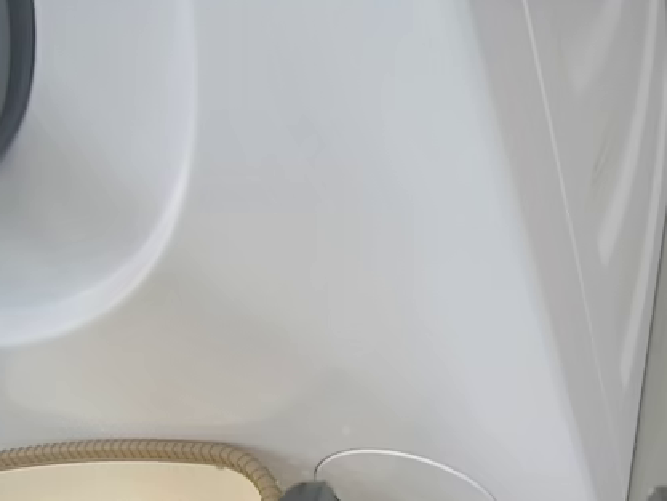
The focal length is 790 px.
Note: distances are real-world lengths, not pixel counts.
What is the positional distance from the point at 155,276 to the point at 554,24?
0.186 metres

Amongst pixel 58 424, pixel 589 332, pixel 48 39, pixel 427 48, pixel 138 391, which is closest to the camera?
pixel 427 48

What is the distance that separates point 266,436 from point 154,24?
216 millimetres

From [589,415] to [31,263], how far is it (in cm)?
27.1

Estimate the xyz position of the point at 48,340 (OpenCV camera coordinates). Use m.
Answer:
(-0.137, 0.045, 0.406)

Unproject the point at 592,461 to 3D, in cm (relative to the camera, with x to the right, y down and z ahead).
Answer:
(12.1, 9.8, 34.7)

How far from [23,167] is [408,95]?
0.613 ft

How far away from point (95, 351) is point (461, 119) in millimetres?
239

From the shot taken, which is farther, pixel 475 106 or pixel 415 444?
pixel 415 444

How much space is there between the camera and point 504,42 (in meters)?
0.246

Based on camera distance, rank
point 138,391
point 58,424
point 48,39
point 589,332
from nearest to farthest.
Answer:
1. point 48,39
2. point 589,332
3. point 138,391
4. point 58,424

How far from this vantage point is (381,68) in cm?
23.6

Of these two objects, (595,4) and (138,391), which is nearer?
(595,4)

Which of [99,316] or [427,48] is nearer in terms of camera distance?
[427,48]

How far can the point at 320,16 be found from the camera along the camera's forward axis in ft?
0.762

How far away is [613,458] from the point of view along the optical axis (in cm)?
39.7

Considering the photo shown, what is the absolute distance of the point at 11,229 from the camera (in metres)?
0.384

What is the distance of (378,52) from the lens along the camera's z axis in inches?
9.18

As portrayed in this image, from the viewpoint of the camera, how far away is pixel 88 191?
0.346m

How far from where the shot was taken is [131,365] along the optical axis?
400mm

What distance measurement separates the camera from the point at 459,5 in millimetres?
221

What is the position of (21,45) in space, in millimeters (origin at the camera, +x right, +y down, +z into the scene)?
(-108, -70, 308)

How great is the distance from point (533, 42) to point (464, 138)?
2.20 inches
